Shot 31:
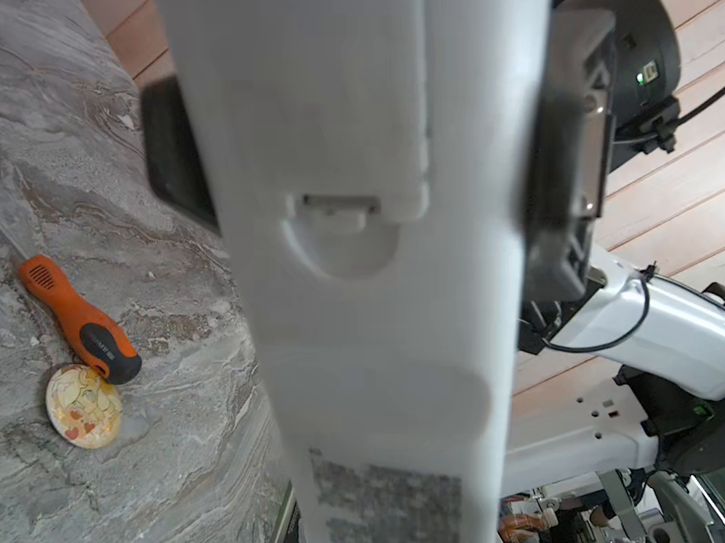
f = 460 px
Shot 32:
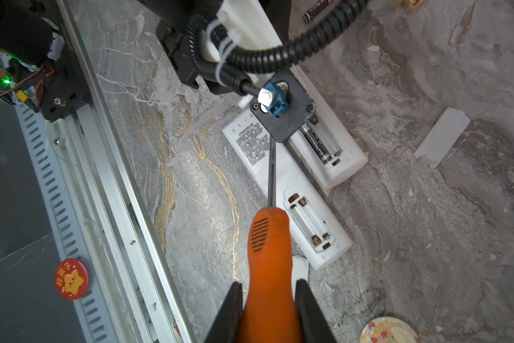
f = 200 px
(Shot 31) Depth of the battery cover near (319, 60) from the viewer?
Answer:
About 5.2 centimeters.
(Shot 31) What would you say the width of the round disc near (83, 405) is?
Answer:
5.1 centimeters, roughly.
